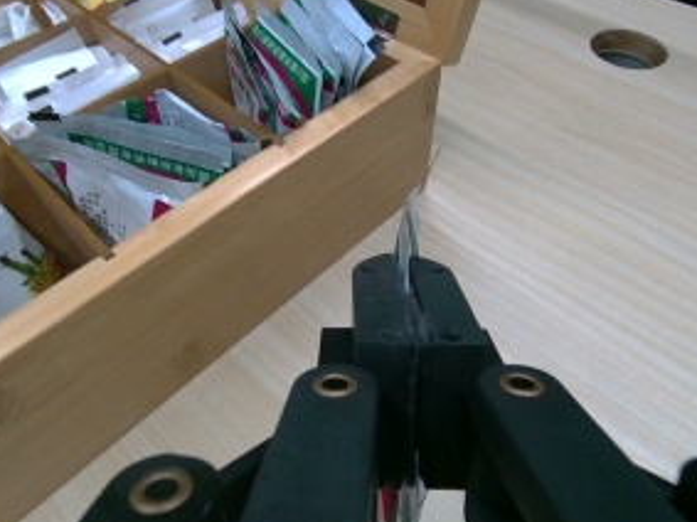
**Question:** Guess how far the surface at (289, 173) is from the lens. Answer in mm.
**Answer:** The depth is 189 mm.

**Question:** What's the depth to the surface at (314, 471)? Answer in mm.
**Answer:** Its depth is about 55 mm.

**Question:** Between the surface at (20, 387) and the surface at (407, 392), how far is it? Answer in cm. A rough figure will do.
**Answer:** Straight line: 13 cm.

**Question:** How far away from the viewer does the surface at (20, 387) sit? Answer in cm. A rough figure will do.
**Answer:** 15 cm, roughly.

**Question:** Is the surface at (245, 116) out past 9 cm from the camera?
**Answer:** yes

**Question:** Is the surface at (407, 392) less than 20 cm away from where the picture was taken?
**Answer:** yes

